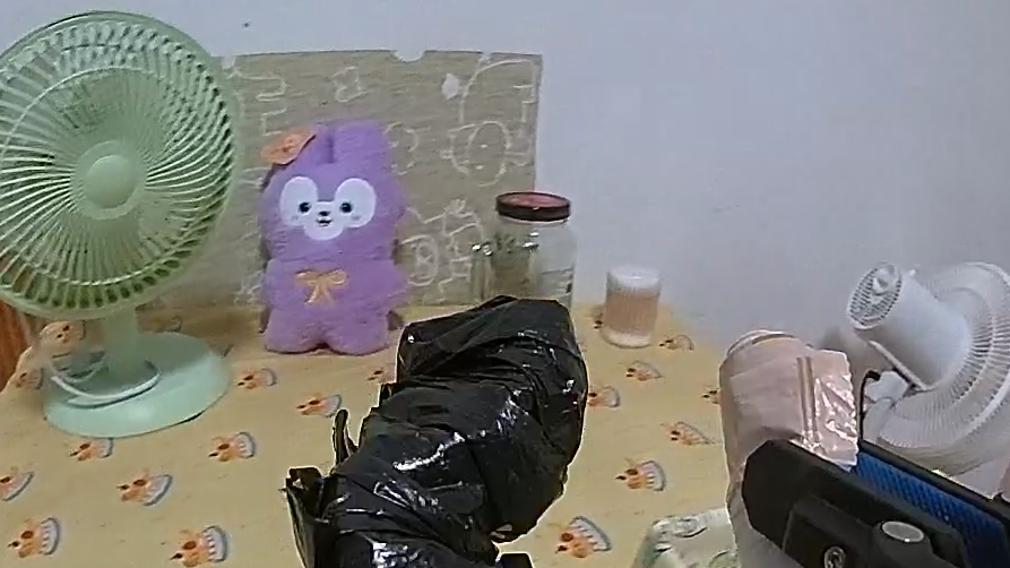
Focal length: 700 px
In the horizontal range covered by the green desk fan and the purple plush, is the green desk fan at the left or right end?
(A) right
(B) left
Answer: (B) left
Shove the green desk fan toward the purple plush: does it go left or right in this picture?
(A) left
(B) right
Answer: (B) right
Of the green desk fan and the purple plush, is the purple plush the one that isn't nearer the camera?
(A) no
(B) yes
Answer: (B) yes
